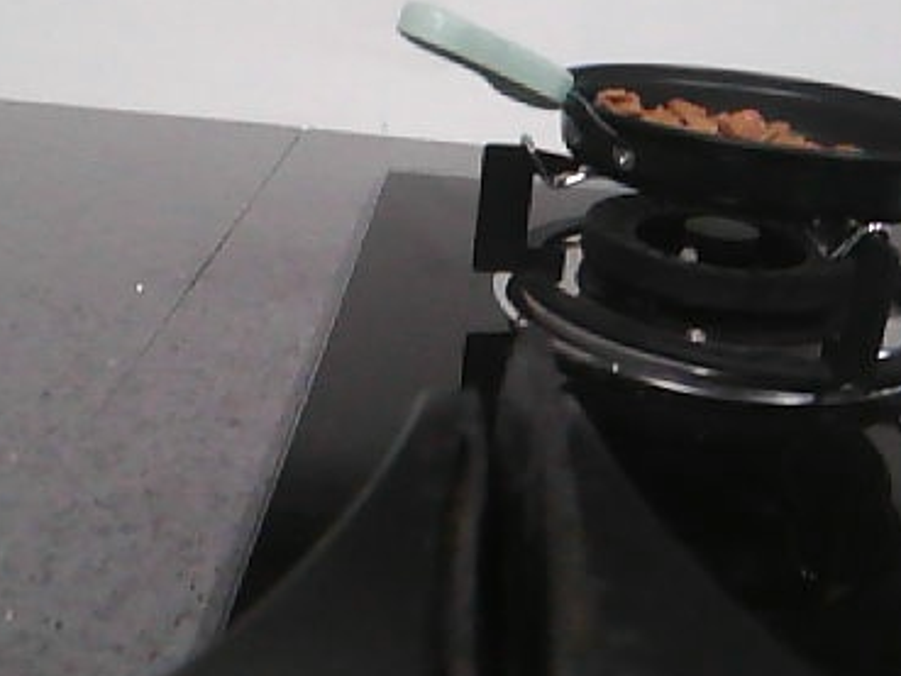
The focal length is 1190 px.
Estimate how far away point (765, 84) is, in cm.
53.8
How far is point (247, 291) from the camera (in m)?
0.47
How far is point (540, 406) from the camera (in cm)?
11.7
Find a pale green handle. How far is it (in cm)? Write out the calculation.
Position in the image: (521, 74)
Edge pixels: (401, 13), (567, 96)
Apparent size = √((567 − 401)² + (96 − 13)²) = 186 px
True size ≈ 6.2 cm
Distance = focal length × true size ÷ apparent size = 1190 × 6.2 ÷ 186 = 39.7 cm
